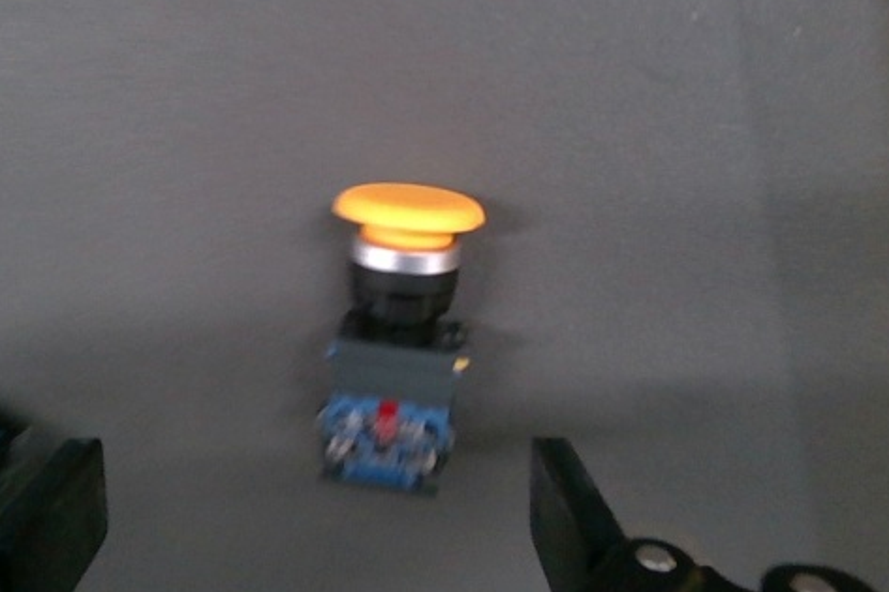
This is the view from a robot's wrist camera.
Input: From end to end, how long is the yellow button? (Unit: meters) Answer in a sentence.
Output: In the real world, the longest dimension of the yellow button is about 0.038 meters.
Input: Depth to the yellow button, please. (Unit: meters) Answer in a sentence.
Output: The distance between the lens and the yellow button is 0.190 meters.
